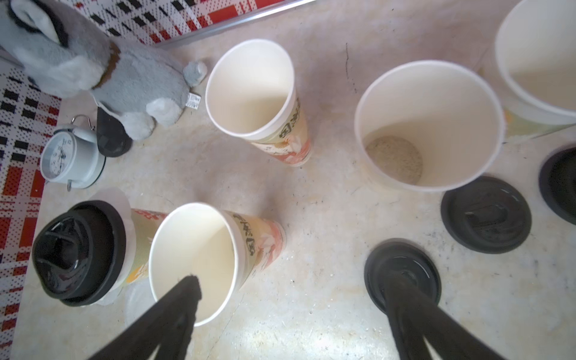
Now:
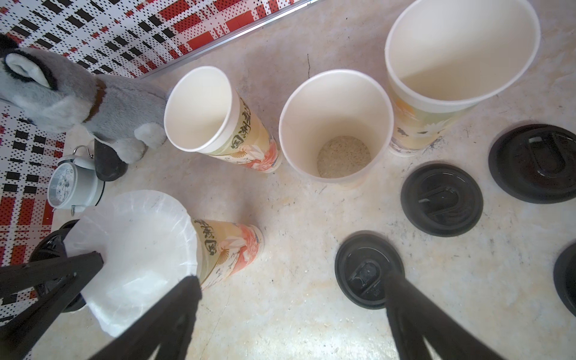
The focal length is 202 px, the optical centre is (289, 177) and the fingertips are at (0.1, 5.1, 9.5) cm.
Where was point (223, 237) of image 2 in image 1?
[259, 234]
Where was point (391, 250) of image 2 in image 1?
[428, 262]
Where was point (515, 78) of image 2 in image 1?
out of view
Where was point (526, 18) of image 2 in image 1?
out of view
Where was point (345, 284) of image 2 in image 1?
[377, 293]
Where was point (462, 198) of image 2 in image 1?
[511, 215]
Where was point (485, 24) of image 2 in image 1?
out of view
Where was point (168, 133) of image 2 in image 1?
[210, 111]
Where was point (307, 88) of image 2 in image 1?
[390, 77]
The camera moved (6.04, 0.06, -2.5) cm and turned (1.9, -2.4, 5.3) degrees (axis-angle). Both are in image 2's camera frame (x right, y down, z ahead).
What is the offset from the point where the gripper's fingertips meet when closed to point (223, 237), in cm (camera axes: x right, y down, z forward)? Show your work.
In image 1: (259, 234)
Lens distortion: small
Without the rotation = (259, 234) rotated by (-1.9, 2.4, -5.3) degrees = (273, 243)
Shift in x = 273 - 223 = 50 px
Pixels from centre = 273 - 289 = -16 px
Depth = (focal length * move right - pixels from centre * move ahead) / shift = (202 * 6.04 - (-16) * (-2.5)) / 50 = (1220.08 - 40) / 50 = 1180.08 / 50 = 23.6 cm
Right of the camera: about -7.7 cm
Down from the camera: about 6.6 cm
Offset = (right, down, depth) - fingertips = (-7.7, 6.6, 23.6) - (0.1, 5.1, 9.5) = (-7.8, 1.5, 14.1) cm
Between the fingers? no
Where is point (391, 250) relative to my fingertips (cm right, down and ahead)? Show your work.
In image 1: (428, 262)
Lens distortion: small
Without the rotation = (428, 262) rotated by (-1.9, 2.4, -5.3) degrees = (451, 259)
Shift in x = 451 - 391 = 60 px
Pixels from centre = 451 - 289 = 162 px
Depth = (focal length * move right - pixels from centre * move ahead) / shift = (202 * 6.04 - 162 * (-2.5)) / 60 = (1220.08 - (-405)) / 60 = 1625.08 / 60 = 27.1 cm
Right of the camera: about 13.7 cm
Down from the camera: about 9.2 cm
Offset = (right, down, depth) - fingertips = (13.7, 9.2, 27.1) - (0.1, 5.1, 9.5) = (13.6, 4.1, 17.6) cm
Between the fingers? no
